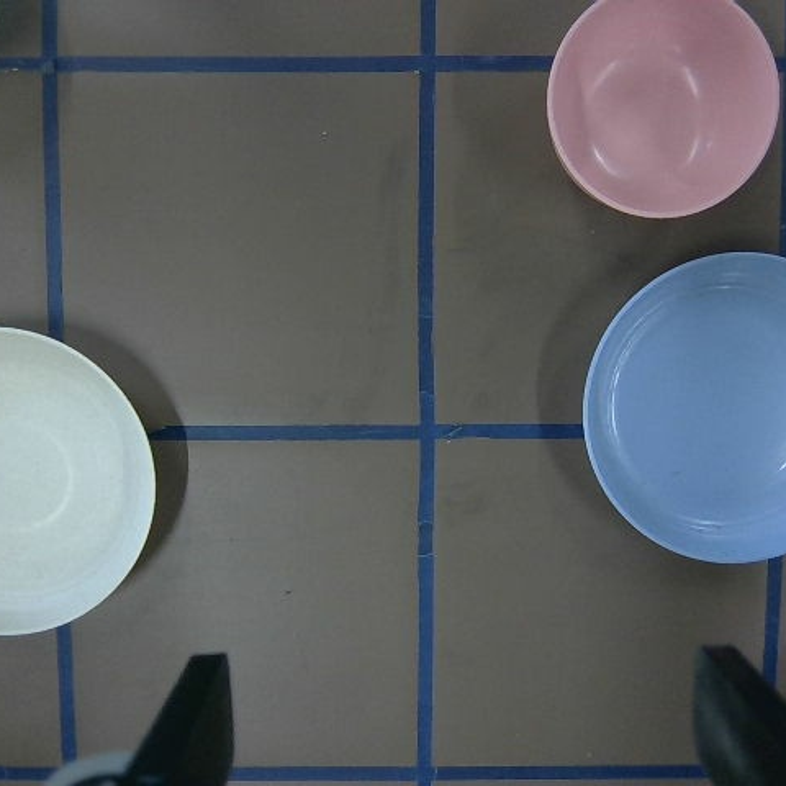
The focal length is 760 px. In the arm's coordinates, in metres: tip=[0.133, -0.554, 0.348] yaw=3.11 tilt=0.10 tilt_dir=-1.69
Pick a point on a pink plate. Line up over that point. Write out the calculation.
Pink plate: pixel (665, 85)
Spot straight below the gripper: (417, 471)
Error right in the picture ≈ 0.162 m
Error up in the picture ≈ 0.247 m
Picture right, in the arm's axes = (cos(yaw), sin(yaw)) = (cos(3.11), sin(3.11)) = (-1.000, 0.032)
Picture up, in the arm's axes = (-sin(yaw), cos(yaw)) = (-0.032, -1.000)
Move = error right × picture right + error up × picture up = 0.162 × (-1.000, 0.032) + 0.247 × (-0.032, -1.000) = (-0.170, -0.242) m
New position = tip + move = (0.133, -0.554) + (-0.170, -0.242) = (-0.037, -0.796) m
Distance to move = √((-0.170)² + (-0.242)²) = 0.296 m
Lined up to begin with (within 0.02 m)? 0.296 ≥ 0.02, so no
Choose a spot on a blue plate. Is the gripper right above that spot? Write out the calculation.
Blue plate: pixel (737, 397)
Spot straight below the gripper: (417, 471)
Error right in the picture ≈ 0.215 m
Error up in the picture ≈ 0.047 m
Picture right, in the arm's axes = (cos(yaw), sin(yaw)) = (cos(3.11), sin(3.11)) = (-1.000, 0.032)
Picture up, in the arm's axes = (-sin(yaw), cos(yaw)) = (-0.032, -1.000)
Move = error right × picture right + error up × picture up = 0.215 × (-1.000, 0.032) + 0.047 × (-0.032, -1.000) = (-0.217, -0.040) m
New position = tip + move = (0.133, -0.554) + (-0.217, -0.040) = (-0.084, -0.594) m
Distance to move = √((-0.217)² + (-0.040)²) = 0.221 m
Lined up (within 0.02 m)? 0.221 ≥ 0.02, so no
